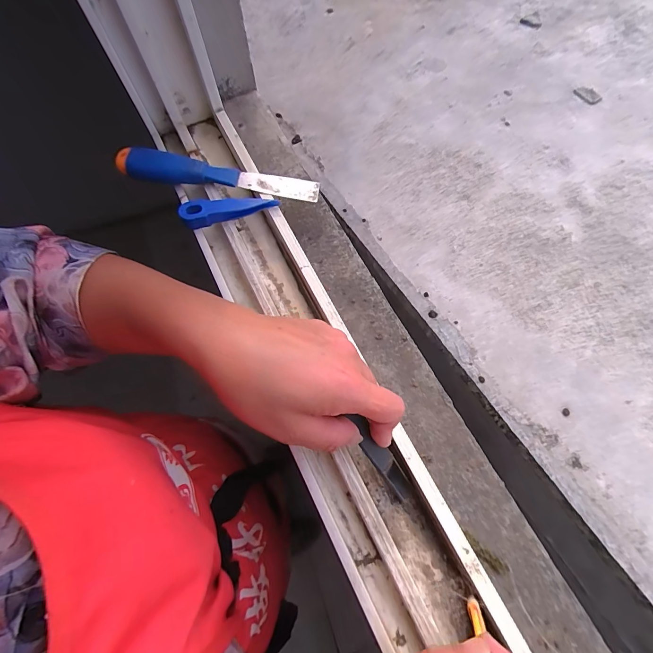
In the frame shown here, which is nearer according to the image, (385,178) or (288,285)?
(288,285)

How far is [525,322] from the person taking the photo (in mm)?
2165

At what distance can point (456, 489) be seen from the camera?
0.27 meters

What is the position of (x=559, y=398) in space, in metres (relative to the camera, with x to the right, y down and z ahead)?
(1.338, 0.413, 2.032)

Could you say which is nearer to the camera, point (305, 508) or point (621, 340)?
point (305, 508)

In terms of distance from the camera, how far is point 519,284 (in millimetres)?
2228

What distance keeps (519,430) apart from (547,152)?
1765 millimetres

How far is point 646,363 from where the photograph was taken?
197.2 cm

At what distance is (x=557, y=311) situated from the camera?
214.9cm

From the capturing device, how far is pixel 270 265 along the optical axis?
328 mm

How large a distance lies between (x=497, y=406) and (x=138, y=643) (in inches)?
87.09

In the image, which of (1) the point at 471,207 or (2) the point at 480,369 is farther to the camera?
(1) the point at 471,207

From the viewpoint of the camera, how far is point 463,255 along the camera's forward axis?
2.30 m

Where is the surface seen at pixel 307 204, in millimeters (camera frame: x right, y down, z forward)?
(-20, -125, 363)

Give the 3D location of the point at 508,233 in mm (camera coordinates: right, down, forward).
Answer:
(1179, -601, 2293)

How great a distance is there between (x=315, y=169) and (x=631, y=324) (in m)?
2.26

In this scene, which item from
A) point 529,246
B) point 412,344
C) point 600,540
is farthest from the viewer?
point 529,246

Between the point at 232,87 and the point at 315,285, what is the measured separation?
0.27 meters

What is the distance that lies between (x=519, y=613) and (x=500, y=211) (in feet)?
8.22

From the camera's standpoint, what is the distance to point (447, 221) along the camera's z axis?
2.38 meters

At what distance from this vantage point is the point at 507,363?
2134mm

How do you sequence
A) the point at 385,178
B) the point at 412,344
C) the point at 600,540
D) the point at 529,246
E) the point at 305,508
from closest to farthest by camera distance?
the point at 412,344 → the point at 305,508 → the point at 600,540 → the point at 529,246 → the point at 385,178

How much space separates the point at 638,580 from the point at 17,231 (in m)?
2.62
